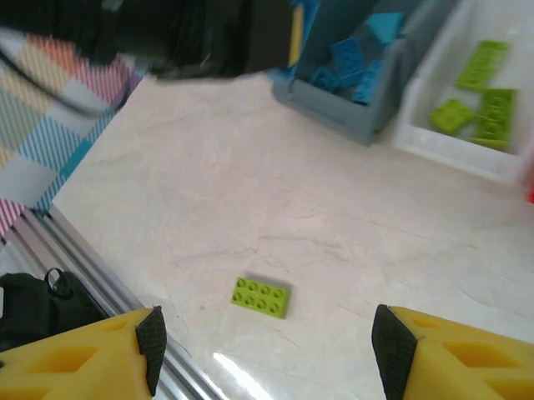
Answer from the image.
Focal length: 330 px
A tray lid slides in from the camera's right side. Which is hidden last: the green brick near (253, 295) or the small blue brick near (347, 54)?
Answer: The green brick
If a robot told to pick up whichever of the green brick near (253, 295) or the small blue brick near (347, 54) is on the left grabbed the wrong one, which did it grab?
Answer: The small blue brick
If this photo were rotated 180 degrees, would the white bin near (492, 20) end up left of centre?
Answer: Yes
